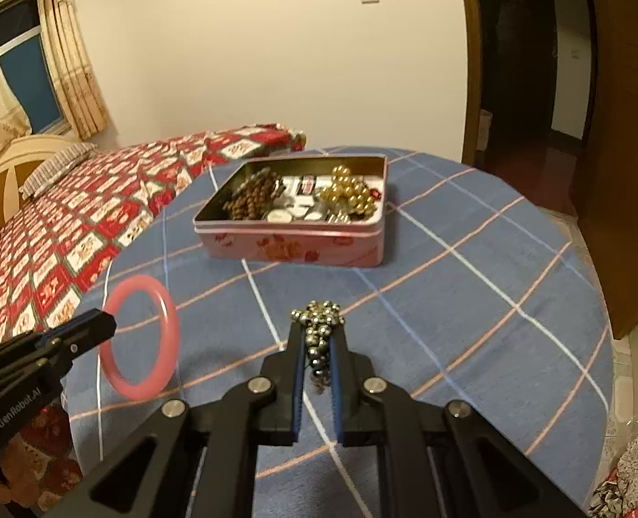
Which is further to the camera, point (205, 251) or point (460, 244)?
point (205, 251)

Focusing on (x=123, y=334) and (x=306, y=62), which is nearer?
(x=123, y=334)

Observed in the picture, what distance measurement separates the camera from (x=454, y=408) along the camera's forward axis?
6.1cm

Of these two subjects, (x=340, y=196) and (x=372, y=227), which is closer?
(x=372, y=227)

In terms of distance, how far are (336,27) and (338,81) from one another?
12.08 inches

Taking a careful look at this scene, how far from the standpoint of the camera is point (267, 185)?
328mm

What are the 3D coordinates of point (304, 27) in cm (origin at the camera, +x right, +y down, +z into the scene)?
(-6.3, -118.7, 105.3)

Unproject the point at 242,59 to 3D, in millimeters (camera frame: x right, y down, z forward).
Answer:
(-446, -1188, 1289)

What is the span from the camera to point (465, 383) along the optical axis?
0.520 feet

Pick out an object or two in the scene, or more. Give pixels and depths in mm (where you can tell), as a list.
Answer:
- tin (294, 247): 260 mm
- bead chain (319, 329)

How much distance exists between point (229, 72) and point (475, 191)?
169.1 centimetres

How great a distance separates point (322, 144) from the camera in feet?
5.080

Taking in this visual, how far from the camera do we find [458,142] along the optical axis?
1.208 metres

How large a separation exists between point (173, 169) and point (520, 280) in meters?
0.619

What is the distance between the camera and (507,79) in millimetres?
1740

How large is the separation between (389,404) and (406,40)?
1.424m

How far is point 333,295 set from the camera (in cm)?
23.8

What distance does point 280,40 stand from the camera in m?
1.145
